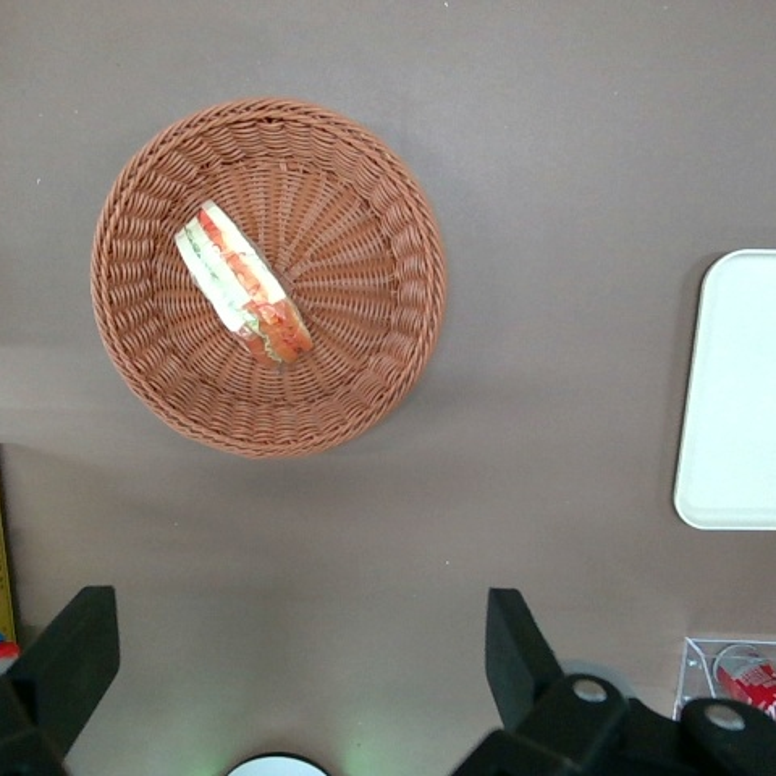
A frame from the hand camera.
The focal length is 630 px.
<question>To bring the sandwich to the reddish-brown wicker basket at (367,324), should the robot move it toward the left or the right side of the image?</question>
<answer>right</answer>
<question>In the image, which vertical direction moves the gripper toward the sandwich?</question>
<answer>up</answer>
<question>In the photo, which way is away from the reddish-brown wicker basket at (367,324) for the gripper, vertically speaking?</question>
<answer>down</answer>
<question>Would going 10 cm forward take the gripper's fingertips beyond the sandwich? (yes/no)</question>
<answer>no</answer>
